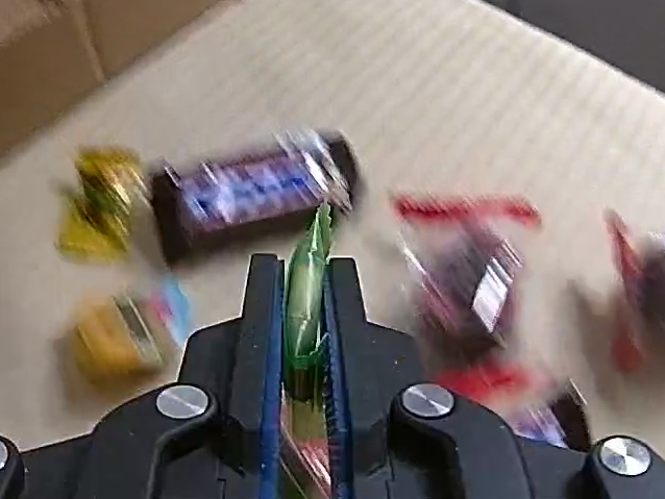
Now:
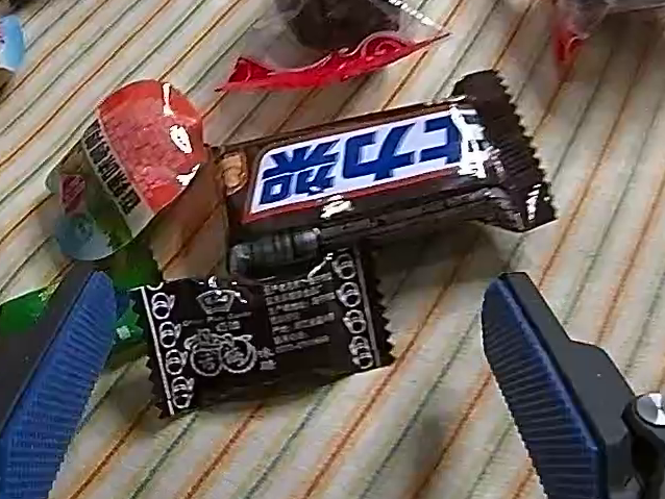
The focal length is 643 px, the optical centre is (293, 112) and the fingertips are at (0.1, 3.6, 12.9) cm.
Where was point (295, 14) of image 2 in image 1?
[433, 335]
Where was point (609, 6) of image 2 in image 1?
out of view
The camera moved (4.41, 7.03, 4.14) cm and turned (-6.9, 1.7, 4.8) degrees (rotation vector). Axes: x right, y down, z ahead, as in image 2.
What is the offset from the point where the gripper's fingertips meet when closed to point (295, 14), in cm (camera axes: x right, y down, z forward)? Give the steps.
In image 1: (433, 335)
Lens distortion: too large to triangulate
Depth ≈ 15.6 cm
Right of the camera = (x − centre x) × depth ÷ focal length = (295 − 293) × 15.6 ÷ 643 = 0.0 cm
Down from the camera = (y − centre y) × depth ÷ focal length = (14 − 112) × 15.6 ÷ 643 = -2.4 cm
From the fingertips = (right, down, depth) − fingertips = (0.0, -2.4, 15.6) − (0.1, 3.6, 12.9) = (-0.1, -6.0, 2.7) cm
Would closing now pinch that exact spot? no
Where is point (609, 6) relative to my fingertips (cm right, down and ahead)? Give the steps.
In image 1: out of view, so can't triangulate
Depth ≈ 15.7 cm
Right of the camera ≈ 8.5 cm
Down from the camera ≈ -2.9 cm
From the fingertips = (right, down, depth) − fingertips = (8.5, -2.9, 15.7) − (0.1, 3.6, 12.9) = (8.4, -6.5, 2.8) cm
Would closing now pinch that exact spot? no
